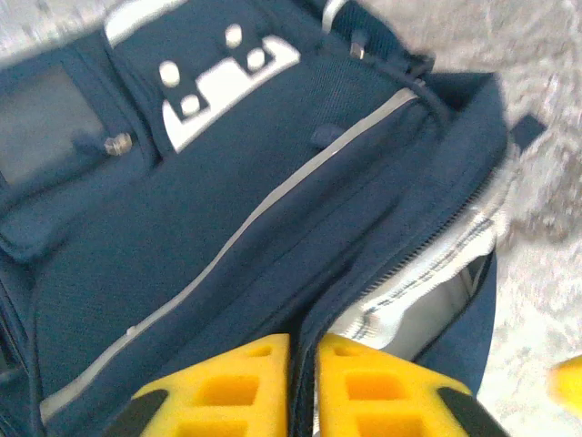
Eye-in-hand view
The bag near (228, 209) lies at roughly 241 mm from the camera.
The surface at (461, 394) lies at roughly 61 mm from the camera.
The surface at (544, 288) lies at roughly 295 mm from the camera.
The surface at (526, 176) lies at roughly 330 mm from the camera.
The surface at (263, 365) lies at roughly 72 mm from the camera.
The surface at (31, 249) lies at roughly 234 mm from the camera.
